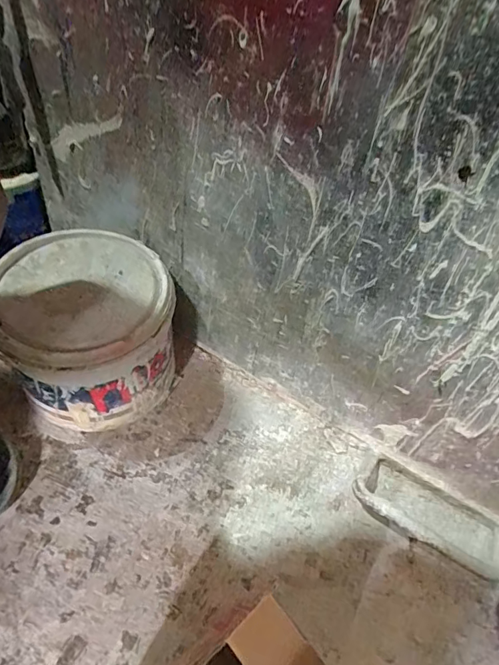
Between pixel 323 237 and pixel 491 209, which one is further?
pixel 323 237

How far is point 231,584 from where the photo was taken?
1.361 ft

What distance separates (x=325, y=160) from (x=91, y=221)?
31.5 centimetres

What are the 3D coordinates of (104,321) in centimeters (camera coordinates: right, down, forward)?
(-13.3, -1.0, 42.6)

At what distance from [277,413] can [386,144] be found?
0.316m

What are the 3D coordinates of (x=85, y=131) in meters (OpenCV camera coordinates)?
(-0.161, -0.197, 0.469)

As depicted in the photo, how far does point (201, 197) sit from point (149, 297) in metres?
0.105

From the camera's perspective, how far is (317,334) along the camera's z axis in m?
0.452

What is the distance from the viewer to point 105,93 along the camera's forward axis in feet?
1.395

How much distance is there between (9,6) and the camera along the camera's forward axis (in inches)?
17.06

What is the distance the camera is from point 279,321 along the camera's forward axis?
0.471m

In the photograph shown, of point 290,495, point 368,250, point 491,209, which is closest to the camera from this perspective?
point 491,209

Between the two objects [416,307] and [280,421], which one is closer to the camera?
[416,307]

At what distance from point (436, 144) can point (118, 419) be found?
0.384 m

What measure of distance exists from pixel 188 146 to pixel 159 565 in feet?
1.225

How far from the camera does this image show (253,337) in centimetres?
51.0

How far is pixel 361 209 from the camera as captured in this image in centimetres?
34.6

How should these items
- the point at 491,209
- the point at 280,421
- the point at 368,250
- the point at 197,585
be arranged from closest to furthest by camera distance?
1. the point at 491,209
2. the point at 368,250
3. the point at 197,585
4. the point at 280,421

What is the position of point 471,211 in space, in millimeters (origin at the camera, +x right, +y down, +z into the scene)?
(138, -75, 304)

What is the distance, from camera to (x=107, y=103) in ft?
1.412

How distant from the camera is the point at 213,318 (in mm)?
530

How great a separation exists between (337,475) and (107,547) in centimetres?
24.3

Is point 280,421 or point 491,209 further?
point 280,421
